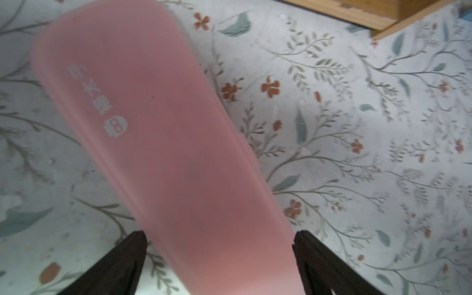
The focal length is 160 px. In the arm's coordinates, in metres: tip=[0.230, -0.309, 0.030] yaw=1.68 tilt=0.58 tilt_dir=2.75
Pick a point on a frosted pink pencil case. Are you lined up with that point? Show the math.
Frosted pink pencil case: at (117, 69)
Going straight down, the gripper lands at: (218, 228)
Gap right in the picture: about -0.060 m
Gap up in the picture: about 0.094 m
Picture right, in the arm's axes = (cos(yaw), sin(yaw)) = (cos(1.68), sin(1.68)) = (-0.109, 0.994)
Picture up, in the arm's axes = (-sin(yaw), cos(yaw)) = (-0.994, -0.109)
Move = gap right * picture right + gap up * picture up = -0.060 * (-0.109, 0.994) + 0.094 * (-0.994, -0.109) = (-0.087, -0.070) m
Target = tip + move = (0.230, -0.309) + (-0.087, -0.070) = (0.143, -0.379) m
Distance to move = sqrt((-0.087)^2 + (-0.070)^2) = 0.112 m
Lined up (within 0.02 m)? 0.112 >= 0.02, so no
